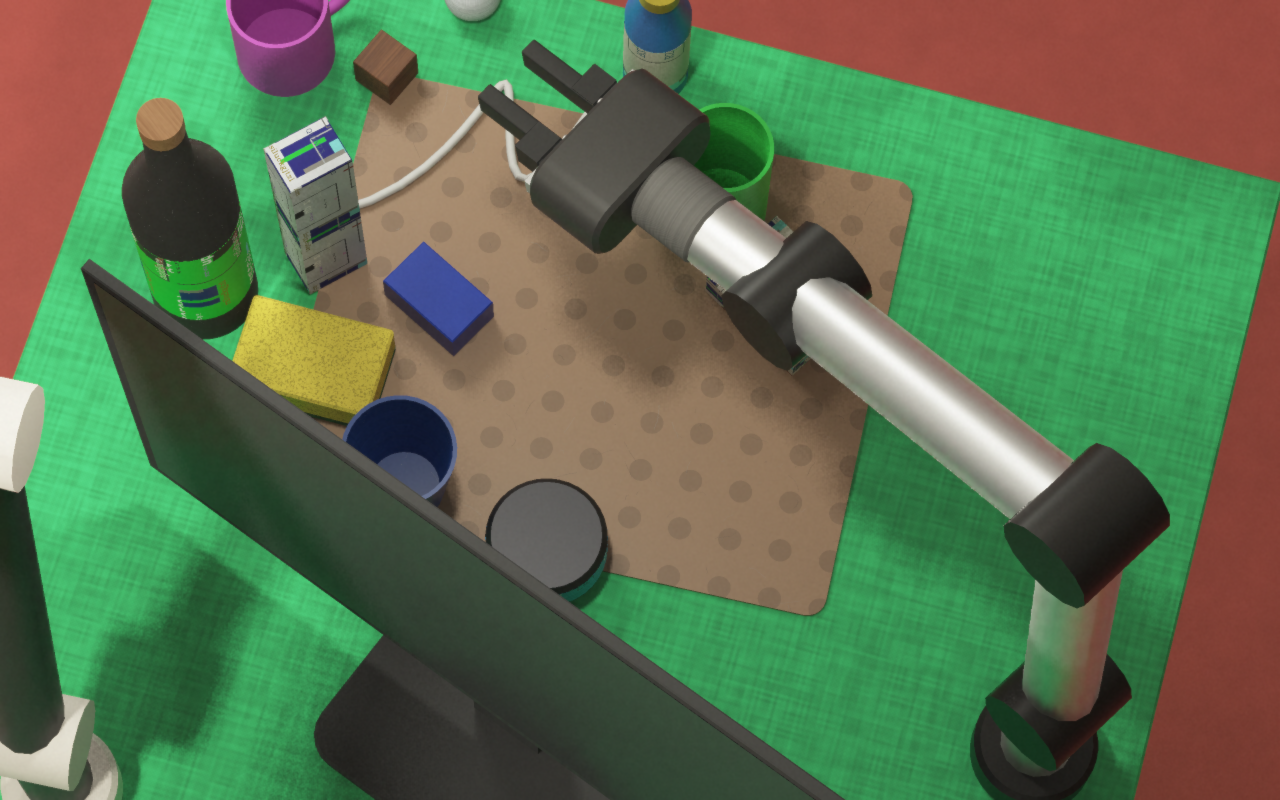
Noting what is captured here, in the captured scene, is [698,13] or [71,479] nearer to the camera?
[71,479]

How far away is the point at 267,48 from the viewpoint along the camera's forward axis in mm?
2535

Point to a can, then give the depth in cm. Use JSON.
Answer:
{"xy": [551, 534], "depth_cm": 246.5}

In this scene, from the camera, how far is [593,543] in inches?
96.97

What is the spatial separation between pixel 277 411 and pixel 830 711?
0.565 m

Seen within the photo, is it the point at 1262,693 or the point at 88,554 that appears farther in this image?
the point at 1262,693

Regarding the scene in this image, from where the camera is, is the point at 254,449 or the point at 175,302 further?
the point at 175,302

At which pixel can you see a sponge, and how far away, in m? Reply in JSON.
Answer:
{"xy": [315, 358], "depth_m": 2.505}

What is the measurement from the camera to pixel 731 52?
2.631 m

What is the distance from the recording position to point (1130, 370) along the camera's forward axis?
8.374 feet

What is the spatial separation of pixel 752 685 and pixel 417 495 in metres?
0.493

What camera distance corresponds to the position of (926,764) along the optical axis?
96.57 inches

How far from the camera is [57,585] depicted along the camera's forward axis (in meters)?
2.485

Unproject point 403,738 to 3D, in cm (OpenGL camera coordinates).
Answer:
(-16.2, -23.2, -244.2)

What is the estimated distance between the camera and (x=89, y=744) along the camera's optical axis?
90.97 inches

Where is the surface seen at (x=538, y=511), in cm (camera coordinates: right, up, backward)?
(-7.0, -7.7, -247.0)

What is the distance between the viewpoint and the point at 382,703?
8.040 ft

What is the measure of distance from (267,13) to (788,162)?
401 mm

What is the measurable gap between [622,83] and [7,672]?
53.8 cm
